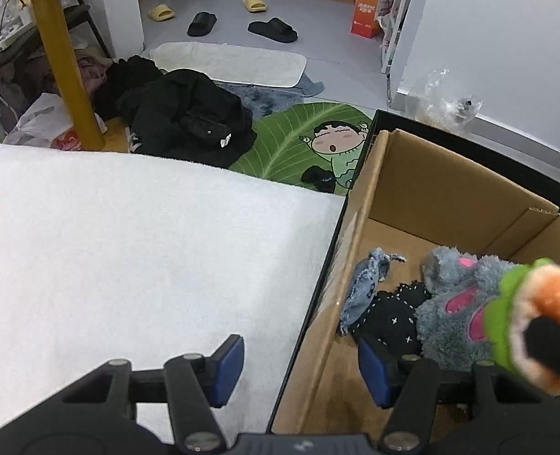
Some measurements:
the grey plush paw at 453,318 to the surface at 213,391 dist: 15.2 cm
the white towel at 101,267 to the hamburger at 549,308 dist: 28.9 cm
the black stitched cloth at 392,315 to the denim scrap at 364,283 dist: 4.7 cm
